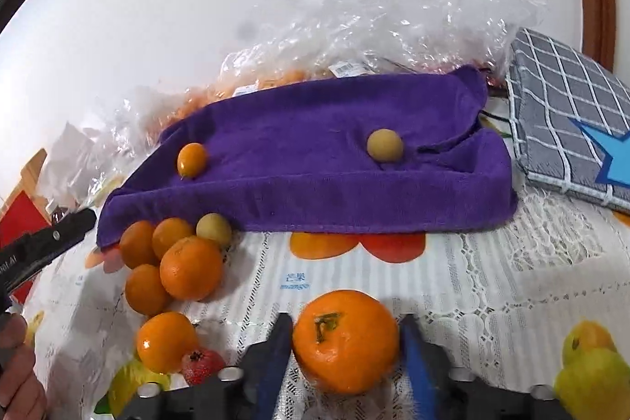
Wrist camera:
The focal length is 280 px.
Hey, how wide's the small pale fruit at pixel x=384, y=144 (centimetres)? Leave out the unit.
3
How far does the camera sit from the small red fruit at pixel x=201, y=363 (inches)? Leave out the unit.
4
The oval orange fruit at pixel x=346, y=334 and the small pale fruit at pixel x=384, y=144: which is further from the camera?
small pale fruit
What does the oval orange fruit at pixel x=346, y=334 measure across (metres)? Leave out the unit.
0.04
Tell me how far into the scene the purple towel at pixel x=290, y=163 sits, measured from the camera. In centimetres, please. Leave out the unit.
23
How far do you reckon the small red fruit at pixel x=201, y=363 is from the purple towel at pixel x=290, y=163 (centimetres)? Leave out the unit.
18
